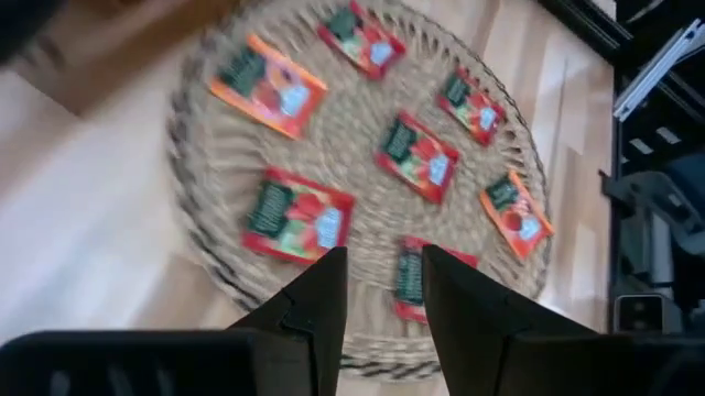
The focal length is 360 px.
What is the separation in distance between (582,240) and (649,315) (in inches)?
3.75

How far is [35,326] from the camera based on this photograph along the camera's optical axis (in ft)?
0.622

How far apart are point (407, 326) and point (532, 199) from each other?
0.206m

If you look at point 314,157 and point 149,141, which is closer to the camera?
point 149,141

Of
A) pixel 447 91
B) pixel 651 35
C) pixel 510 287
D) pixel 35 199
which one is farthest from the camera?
pixel 651 35

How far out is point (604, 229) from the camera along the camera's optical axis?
43.4cm

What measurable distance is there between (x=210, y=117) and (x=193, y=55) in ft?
0.183

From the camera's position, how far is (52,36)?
231mm

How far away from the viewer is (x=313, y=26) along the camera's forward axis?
0.330m

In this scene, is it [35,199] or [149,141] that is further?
[149,141]

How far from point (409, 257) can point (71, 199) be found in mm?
236

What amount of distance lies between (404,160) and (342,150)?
0.058m

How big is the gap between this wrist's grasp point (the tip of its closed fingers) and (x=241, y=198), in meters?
0.170

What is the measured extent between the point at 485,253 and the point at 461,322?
0.273 m

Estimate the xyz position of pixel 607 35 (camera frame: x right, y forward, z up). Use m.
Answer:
(0.406, 0.567, 0.267)

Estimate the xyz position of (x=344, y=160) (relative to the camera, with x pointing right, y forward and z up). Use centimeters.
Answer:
(-0.9, 29.9, 3.5)

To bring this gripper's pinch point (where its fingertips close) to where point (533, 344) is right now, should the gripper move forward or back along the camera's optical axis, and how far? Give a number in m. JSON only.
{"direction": "back", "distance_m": 0.057}

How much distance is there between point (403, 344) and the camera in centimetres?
26.9

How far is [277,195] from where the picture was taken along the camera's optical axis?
0.858 feet

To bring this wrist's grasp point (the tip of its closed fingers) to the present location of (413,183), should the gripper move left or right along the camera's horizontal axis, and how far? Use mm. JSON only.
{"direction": "right", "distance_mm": 41}

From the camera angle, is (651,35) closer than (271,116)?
No

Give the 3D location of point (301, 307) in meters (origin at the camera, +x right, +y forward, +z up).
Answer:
(-0.010, 0.067, -0.020)

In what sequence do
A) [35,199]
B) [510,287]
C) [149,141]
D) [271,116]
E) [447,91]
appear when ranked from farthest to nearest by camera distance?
[447,91] > [510,287] > [271,116] > [149,141] > [35,199]

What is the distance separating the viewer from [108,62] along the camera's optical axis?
0.799 feet

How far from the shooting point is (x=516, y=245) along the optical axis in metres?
0.346

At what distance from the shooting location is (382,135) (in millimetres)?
322

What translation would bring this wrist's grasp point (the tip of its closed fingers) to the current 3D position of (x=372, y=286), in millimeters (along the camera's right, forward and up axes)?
(4, 164, -46)
